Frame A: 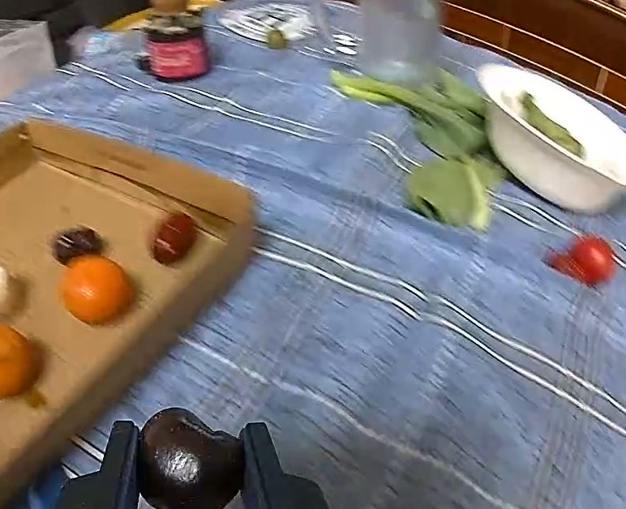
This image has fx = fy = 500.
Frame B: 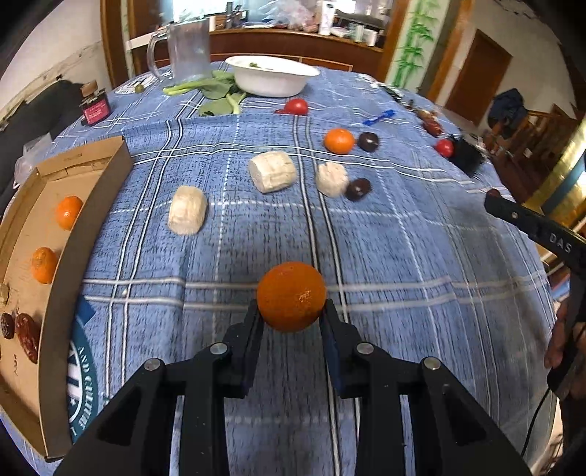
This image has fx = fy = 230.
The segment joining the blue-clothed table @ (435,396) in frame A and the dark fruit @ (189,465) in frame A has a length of 0.146 m.
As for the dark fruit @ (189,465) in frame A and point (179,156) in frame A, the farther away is point (179,156) in frame A.
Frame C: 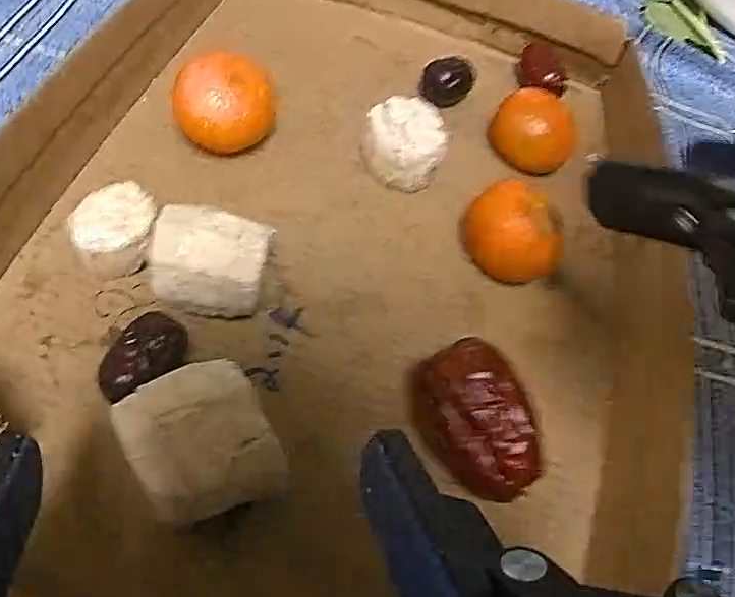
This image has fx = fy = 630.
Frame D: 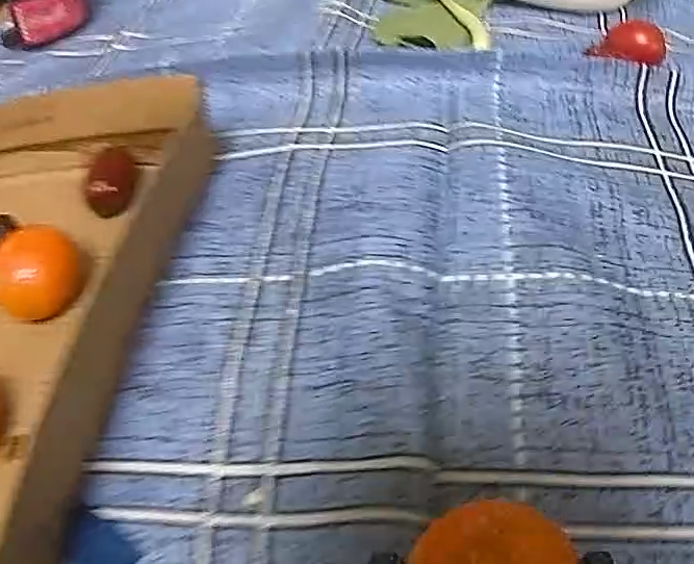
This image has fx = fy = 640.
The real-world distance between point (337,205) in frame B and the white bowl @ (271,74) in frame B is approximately 0.220 m.
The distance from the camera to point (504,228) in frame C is 0.188 m.
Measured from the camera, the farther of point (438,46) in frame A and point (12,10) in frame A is point (12,10) in frame A.
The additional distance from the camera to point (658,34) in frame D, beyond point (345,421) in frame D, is 0.119 m.
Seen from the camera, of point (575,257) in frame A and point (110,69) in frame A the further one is point (110,69) in frame A.
